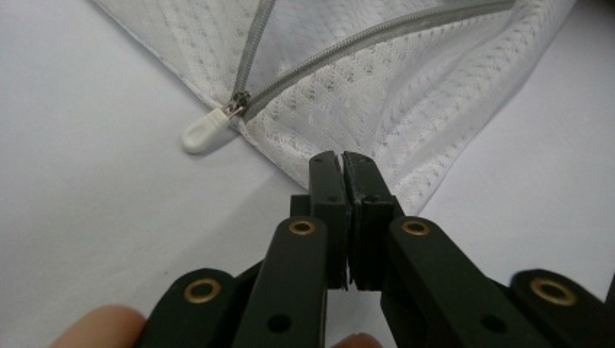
lens-to-point at (324,123) distance ... 11.8 cm
lens-to-point at (77,15) distance ... 14.3 cm
lens-to-point at (499,32) distance ... 16.4 cm
lens-to-point at (81,268) distance ... 9.4 cm
lens-to-point at (551,193) distance ... 13.4 cm
lens-to-point at (74,16) distance ... 14.2 cm
Euclidean distance the point at (74,16) to the point at (81,268) ... 11.8 cm
